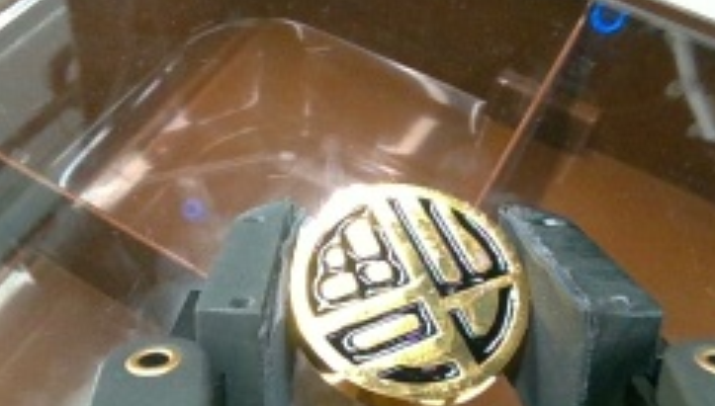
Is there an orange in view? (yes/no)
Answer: no
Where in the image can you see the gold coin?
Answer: (404, 306)
